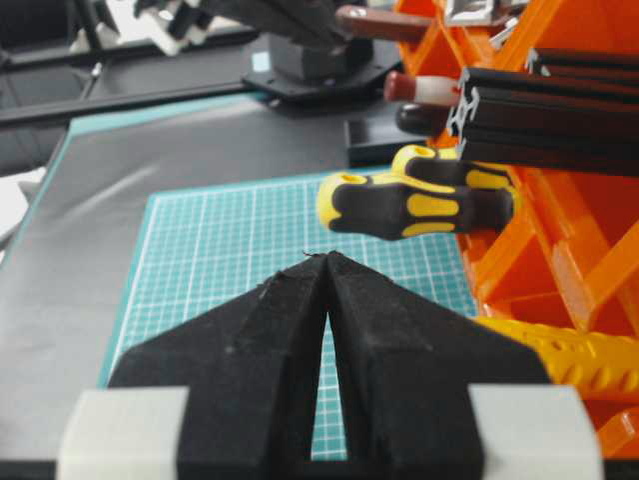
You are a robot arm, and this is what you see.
Operator: Estimate how far from the lens the spot at pixel (21, 259) is. Use centimeters. Format: JSON
Robot: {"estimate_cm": 59.0}
Operator: is the spot at pixel (594, 83) nearer to camera compared to the spot at pixel (149, 298)
Format: JSON
Robot: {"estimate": true}
Operator: what is distance of the spot at pixel (55, 57) to the camera
Use centimeters. Format: JSON
Robot: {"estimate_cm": 87.7}
Operator: distance the spot at pixel (21, 259) and the spot at pixel (148, 422)
Use centimeters. Format: JSON
Robot: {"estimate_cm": 58.2}
Operator: the depth at the spot at pixel (179, 275) in centimeters? Format: JSON
Robot: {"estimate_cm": 54.3}
Operator: Estimate how far the spot at pixel (413, 19) lies from the spot at pixel (594, 83) in the physical scene. Use centimeters. Format: JSON
Robot: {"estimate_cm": 28.9}
Operator: Would the spot at pixel (413, 19) be more than 20 cm from the camera in this shot? Format: JSON
Robot: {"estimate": true}
